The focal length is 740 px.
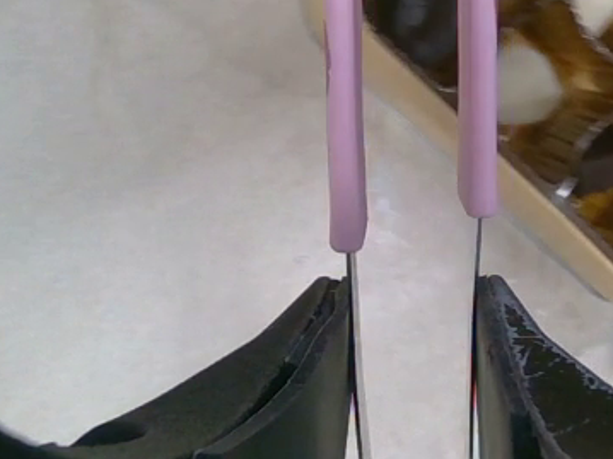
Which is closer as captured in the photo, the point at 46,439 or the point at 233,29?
the point at 233,29

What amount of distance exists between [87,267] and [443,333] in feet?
0.397

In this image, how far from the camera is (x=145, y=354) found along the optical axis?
250 millimetres

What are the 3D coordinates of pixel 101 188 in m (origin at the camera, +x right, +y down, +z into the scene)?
(-0.059, -0.013, 0.235)

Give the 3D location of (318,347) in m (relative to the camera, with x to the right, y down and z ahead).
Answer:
(0.002, 0.016, 0.105)

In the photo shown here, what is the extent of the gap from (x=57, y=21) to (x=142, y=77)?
27mm

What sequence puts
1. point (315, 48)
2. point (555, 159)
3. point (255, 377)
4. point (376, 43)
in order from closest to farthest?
point (255, 377) → point (376, 43) → point (555, 159) → point (315, 48)

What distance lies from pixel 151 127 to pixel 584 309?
173 mm

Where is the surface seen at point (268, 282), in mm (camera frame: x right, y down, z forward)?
(-11, 17, 251)

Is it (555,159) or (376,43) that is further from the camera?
(555,159)

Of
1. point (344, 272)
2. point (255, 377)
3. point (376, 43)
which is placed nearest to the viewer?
point (255, 377)

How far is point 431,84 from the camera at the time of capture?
0.187 meters

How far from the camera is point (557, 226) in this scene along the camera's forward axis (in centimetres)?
21.3

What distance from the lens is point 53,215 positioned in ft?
0.769

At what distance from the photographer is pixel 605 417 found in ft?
0.250

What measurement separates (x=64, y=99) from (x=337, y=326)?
0.143m

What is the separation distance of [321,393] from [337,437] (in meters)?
0.017

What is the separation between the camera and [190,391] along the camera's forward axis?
9.2 cm

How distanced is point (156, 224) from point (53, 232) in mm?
28

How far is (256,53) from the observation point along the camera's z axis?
232 millimetres

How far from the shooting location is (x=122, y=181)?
235 millimetres

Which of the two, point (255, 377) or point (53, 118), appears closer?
point (255, 377)

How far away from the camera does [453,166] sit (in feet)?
0.830
